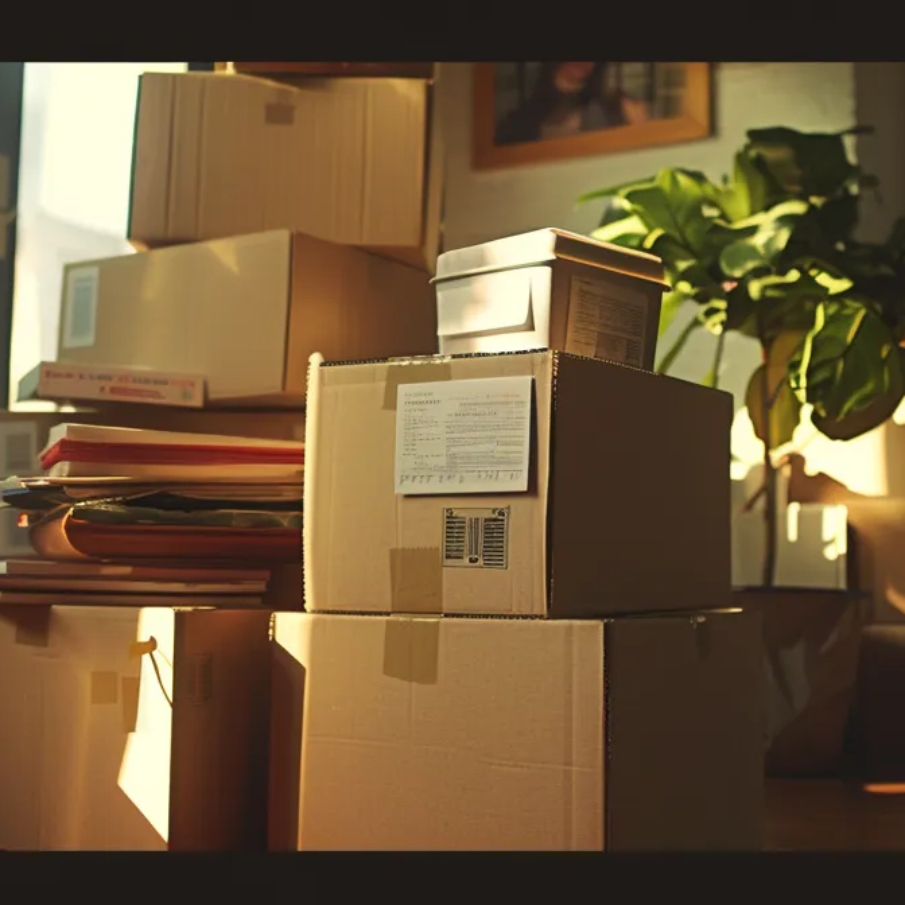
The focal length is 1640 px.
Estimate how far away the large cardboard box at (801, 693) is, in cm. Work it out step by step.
Edge pixels: (800, 588), (800, 776)
True span ≈ 37.4 cm
Span in pixels = 776 - 588 = 188 px
Depth = focal length * true span / span in pixels = 1640 * 37.4 / 188 = 326.3 cm
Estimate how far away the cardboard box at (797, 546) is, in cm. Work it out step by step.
Edge pixels: (733, 546), (847, 546)
True span ≈ 24.3 cm
Span in pixels = 847 - 733 = 114 px
Depth = focal length * true span / span in pixels = 1640 * 24.3 / 114 = 349.6 cm
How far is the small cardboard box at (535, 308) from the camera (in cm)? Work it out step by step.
Edge pixels: (430, 282), (663, 299)
True span ≈ 25.9 cm
Span in pixels = sqrt((663 - 430)^2 + (299 - 282)^2) = 234 px
Depth = focal length * true span / span in pixels = 1640 * 25.9 / 234 = 181.5 cm
